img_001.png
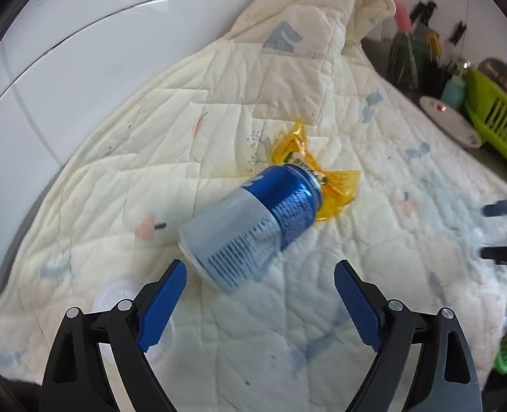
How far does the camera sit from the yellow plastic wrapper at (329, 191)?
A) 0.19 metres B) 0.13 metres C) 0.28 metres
A) 0.19 metres

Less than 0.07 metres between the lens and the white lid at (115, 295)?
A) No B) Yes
A) No

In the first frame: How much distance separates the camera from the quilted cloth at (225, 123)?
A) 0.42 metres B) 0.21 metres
B) 0.21 metres

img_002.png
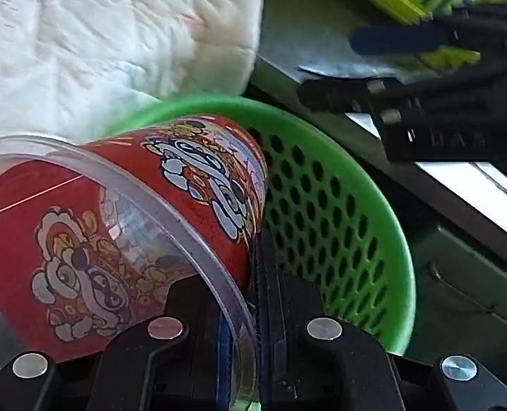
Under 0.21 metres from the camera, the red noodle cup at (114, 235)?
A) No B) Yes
B) Yes

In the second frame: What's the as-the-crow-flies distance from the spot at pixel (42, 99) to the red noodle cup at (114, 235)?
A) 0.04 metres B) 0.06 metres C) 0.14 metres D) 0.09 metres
C) 0.14 metres

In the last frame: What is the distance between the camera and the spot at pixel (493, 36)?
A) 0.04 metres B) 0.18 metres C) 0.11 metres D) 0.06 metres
B) 0.18 metres

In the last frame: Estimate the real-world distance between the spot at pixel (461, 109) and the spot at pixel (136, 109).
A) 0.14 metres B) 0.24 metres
B) 0.24 metres

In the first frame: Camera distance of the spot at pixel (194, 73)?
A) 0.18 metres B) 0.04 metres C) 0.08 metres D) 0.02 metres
A) 0.18 metres

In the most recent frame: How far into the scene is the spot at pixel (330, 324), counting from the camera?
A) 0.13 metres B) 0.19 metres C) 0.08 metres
C) 0.08 metres

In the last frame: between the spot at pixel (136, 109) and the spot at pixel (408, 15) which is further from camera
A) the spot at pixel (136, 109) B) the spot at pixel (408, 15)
B) the spot at pixel (408, 15)

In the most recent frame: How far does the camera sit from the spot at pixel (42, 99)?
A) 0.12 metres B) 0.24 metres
B) 0.24 metres

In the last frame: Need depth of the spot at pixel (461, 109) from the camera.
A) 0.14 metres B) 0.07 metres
A) 0.14 metres

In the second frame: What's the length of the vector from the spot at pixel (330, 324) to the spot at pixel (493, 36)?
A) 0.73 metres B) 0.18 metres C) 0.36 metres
B) 0.18 metres

